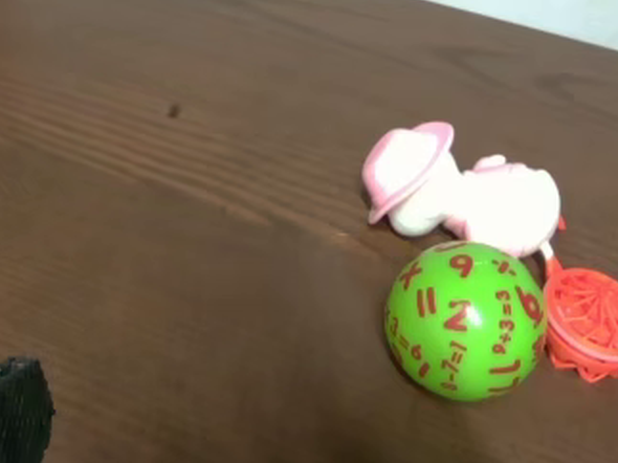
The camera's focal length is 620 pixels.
Is the pink-and-white toy seen at (x=462, y=192) neither left of the centre nor in the exact middle of the photo?
Answer:
yes
Going straight to the pink-and-white toy seen at (x=462, y=192) from the orange lattice ball seen at (x=595, y=320), does the wrist move toward the image's left or right side?
Answer:
left
Which side should I shove the green numbered ball seen at (x=465, y=320) from, right or left, so it slides out of the frame across the closer side edge?
Answer:
left
For someone opposite the camera, to bring the green numbered ball seen at (x=465, y=320) closer to the orange lattice ball seen at (x=595, y=320), should I say move it to your left or right?
Answer:
left
If you convert top-origin pixel y to y-up coordinates using y' = height - y, which has the larger y', the green numbered ball seen at (x=465, y=320) or the pink-and-white toy seen at (x=462, y=192)?
Answer:
the pink-and-white toy
